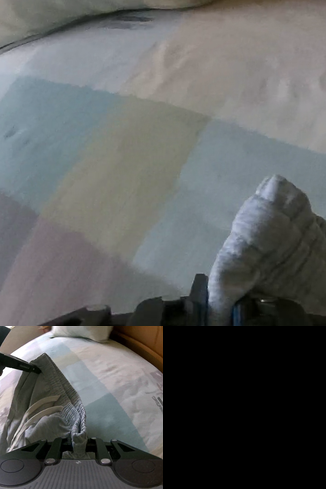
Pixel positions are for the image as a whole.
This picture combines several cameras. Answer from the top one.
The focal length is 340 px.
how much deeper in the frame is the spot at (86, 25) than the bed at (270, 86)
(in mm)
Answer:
190
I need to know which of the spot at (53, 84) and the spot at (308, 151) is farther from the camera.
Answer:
spot at (53, 84)
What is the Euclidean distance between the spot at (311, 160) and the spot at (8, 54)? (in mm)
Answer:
578
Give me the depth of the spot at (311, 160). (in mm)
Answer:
297
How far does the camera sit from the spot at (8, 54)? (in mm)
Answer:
598
